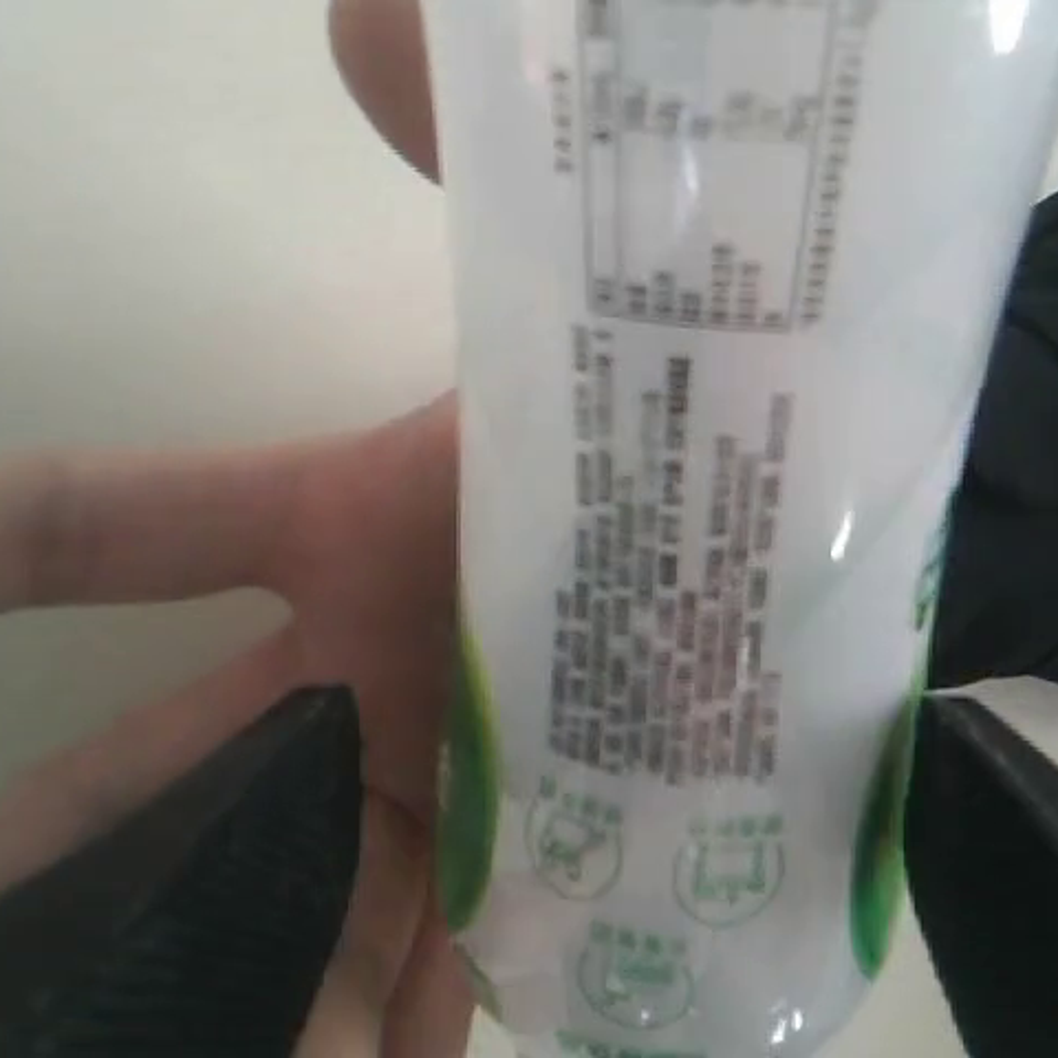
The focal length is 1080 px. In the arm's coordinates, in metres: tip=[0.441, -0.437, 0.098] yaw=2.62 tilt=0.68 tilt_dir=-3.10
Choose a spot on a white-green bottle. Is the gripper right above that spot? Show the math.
White-green bottle: at (638, 902)
Going straight down, the gripper lands at: (652, 769)
Error right in the picture ≈ -0.012 m
Error up in the picture ≈ -0.008 m
Picture right, in the arm's axes = (cos(yaw), sin(yaw)) = (cos(2.62), sin(2.62)) = (-0.867, 0.498)
Picture up, in the arm's axes = (-sin(yaw), cos(yaw)) = (-0.498, -0.867)
Move = error right * picture right + error up * picture up = -0.012 * (-0.867, 0.498) + (-0.008) * (-0.498, -0.867) = (0.014, 0.001) m
Target = tip + move = (0.441, -0.437) + (0.014, 0.001) = (0.455, -0.436) m
Distance to move = sqrt(0.014^2 + 0.001^2) = 0.014 m
Lined up (within 0.02 m)? 0.014 < 0.02, so yes
